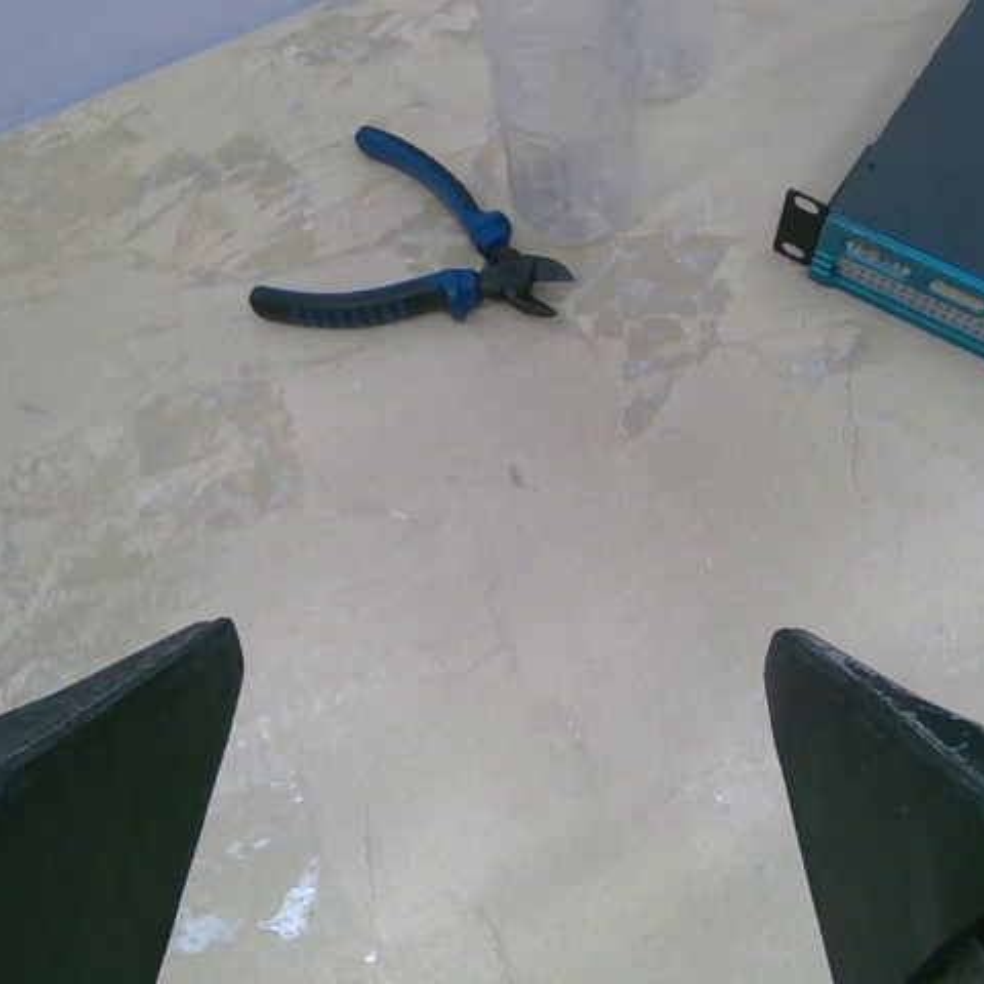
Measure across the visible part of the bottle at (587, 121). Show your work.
True size ~ 6.2 cm
Edges: (499, 121), (638, 121)
Apparent size = 638 - 499 = 139 px
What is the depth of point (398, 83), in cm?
48.9
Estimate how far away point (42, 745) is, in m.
0.09
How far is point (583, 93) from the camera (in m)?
0.35
